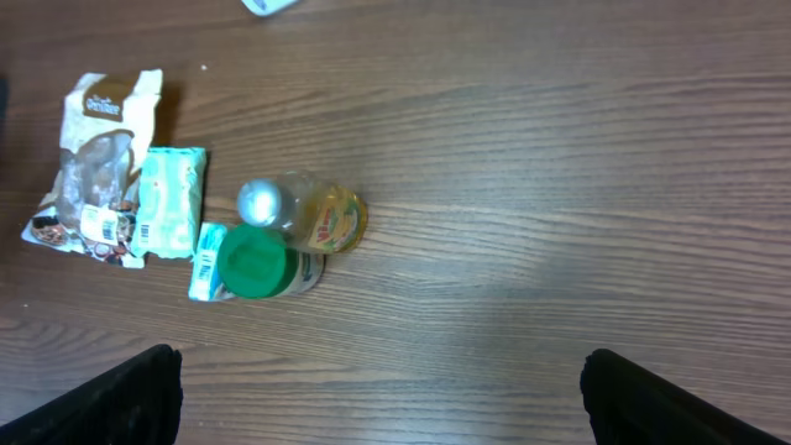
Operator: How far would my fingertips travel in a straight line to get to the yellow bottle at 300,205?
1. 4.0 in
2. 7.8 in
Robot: 2
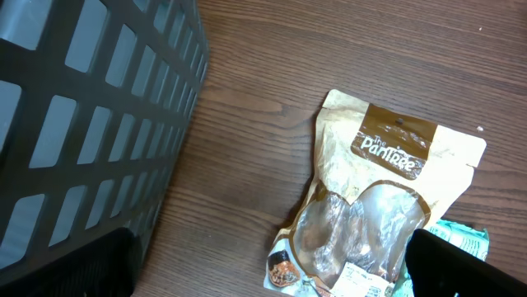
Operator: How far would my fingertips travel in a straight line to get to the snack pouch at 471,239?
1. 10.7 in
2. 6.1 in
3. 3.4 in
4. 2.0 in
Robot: 1
